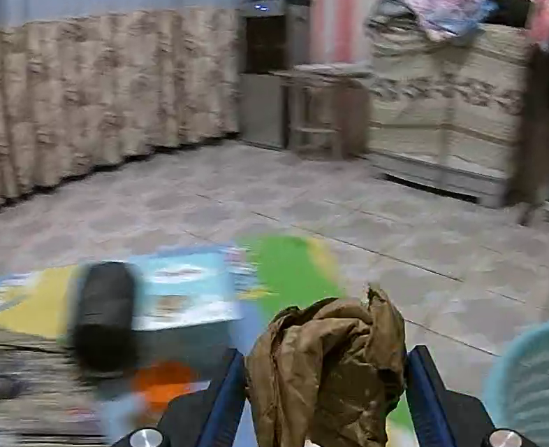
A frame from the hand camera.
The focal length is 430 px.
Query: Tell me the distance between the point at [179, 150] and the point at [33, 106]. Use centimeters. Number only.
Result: 111.5
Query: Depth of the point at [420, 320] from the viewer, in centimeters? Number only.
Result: 112.4
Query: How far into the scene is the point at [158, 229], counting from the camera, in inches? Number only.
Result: 68.1
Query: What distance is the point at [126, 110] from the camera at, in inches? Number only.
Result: 98.2
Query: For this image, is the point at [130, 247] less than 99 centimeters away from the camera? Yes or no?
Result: No.
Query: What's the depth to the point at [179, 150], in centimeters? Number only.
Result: 292.4
